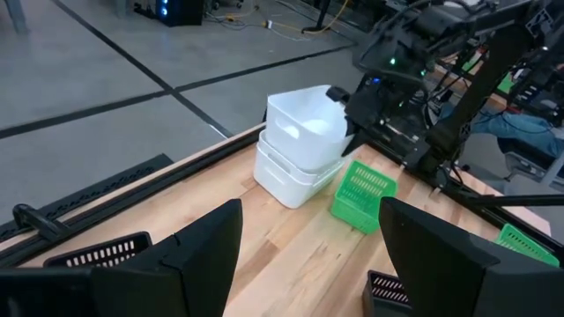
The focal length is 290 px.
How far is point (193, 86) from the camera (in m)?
2.345
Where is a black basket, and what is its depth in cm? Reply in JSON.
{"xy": [108, 254], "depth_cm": 37.5}
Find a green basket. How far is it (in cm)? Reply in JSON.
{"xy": [365, 186], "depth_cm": 66.9}
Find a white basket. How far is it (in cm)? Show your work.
Position in the image: (306, 113)
Opposite edges: (300, 90), (315, 170)
Span in the image = √((315 - 300)² + (170 - 90)²) = 81 px
True span ≈ 15.9 cm
Distance = focal length × true span / span in the image = 290 × 15.9 / 81 = 56.9 cm
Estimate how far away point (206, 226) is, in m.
0.080
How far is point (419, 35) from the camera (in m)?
0.407
